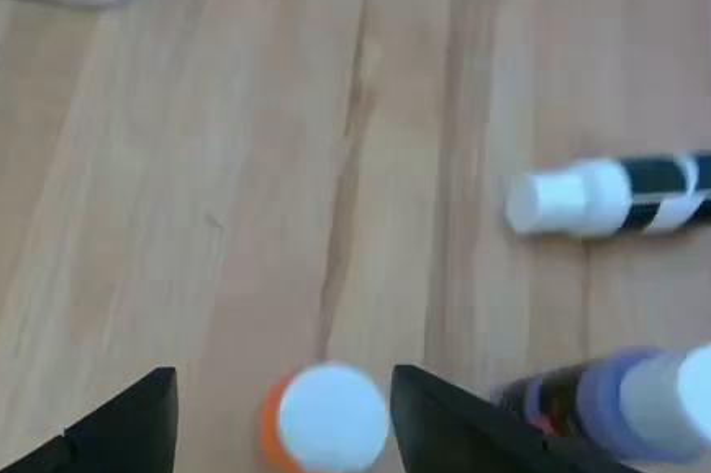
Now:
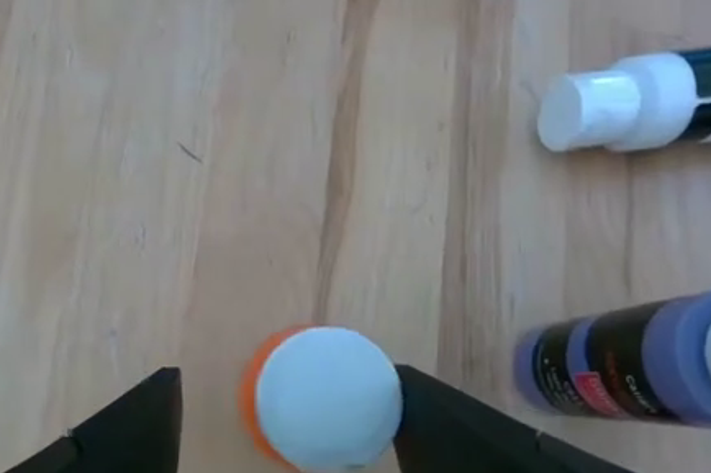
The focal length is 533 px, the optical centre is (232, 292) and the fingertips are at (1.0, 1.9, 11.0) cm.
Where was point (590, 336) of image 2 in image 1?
[542, 386]
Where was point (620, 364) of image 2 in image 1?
[563, 410]
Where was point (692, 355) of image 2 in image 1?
[611, 401]
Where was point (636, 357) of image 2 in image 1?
[573, 404]
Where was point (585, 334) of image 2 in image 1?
[539, 384]
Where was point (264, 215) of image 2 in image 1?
[275, 275]
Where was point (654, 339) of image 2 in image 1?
[585, 388]
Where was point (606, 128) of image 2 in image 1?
[558, 219]
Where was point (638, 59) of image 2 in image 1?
[585, 164]
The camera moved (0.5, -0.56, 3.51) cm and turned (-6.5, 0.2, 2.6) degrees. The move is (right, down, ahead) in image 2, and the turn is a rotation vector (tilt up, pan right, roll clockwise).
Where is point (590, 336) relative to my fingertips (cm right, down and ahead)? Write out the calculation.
Match in image 1: (542, 386)
Lens distortion: small
Without the rotation = (542, 386) rotated by (6.5, -0.2, -2.6) degrees = (538, 311)
Disparity in x = 538 - 590 = -52 px
Pixels from centre = 538 - 232 = 306 px
Depth = (focal length * move right - pixels from centre * move ahead) / disparity = (533 * 0.5 - 306 * 3.51) / (-52) = (266.5 - 1074.06) / (-52) = -807.56 / (-52) = 15.5 cm
Right of the camera ~ 10.6 cm
Down from the camera ~ 1.3 cm
Offset = (right, down, depth) - fingertips = (10.6, 1.3, 15.5) - (1.0, 1.9, 11.0) = (9.6, -0.6, 4.5) cm
Between the fingers? no
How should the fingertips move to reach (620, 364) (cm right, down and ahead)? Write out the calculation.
Match in image 1: (563, 410)
Lens distortion: small
Without the rotation = (563, 410) rotated by (6.5, -0.2, -2.6) degrees = (558, 333)
Disparity in x = 558 - 620 = -62 px
Pixels from centre = 558 - 232 = 326 px
Depth = (focal length * move right - pixels from centre * move ahead) / disparity = (533 * 0.5 - 326 * 3.51) / (-62) = (266.5 - 1144.26) / (-62) = -877.76 / (-62) = 14.2 cm
Right of the camera = (x - centre x) * depth / focal length = (620 - 232) * 14.2 / 533 = 10.3 cm
Down from the camera = (y - centre y) * depth / focal length = (364 - 292) * 14.2 / 533 = 1.9 cm
Offset = (right, down, depth) - fingertips = (10.3, 1.9, 14.2) - (1.0, 1.9, 11.0) = (9.3, 0.0, 3.2) cm
Between the fingers? no
